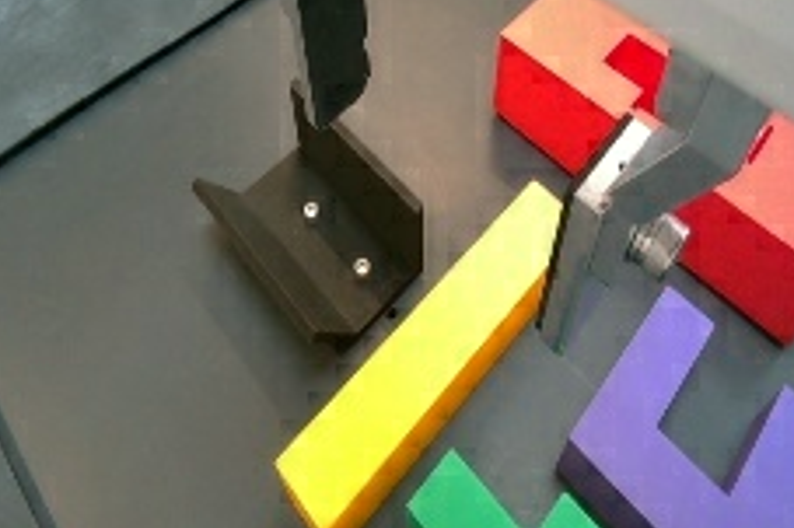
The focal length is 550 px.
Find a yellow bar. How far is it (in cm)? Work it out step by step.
Location: (421, 372)
Endpoints: (393, 337), (467, 396)
Size in the image = √((467 − 393)² + (396 − 337)²) = 95 px
True size ≈ 4.9 cm
Distance from the camera = focal length × true size / size in the image = 550 × 4.9 / 95 = 28.4 cm
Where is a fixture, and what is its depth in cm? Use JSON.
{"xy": [316, 239], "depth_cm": 35.6}
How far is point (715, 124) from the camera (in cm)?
9.0
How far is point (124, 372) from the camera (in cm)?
32.3
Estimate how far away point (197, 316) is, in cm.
34.0
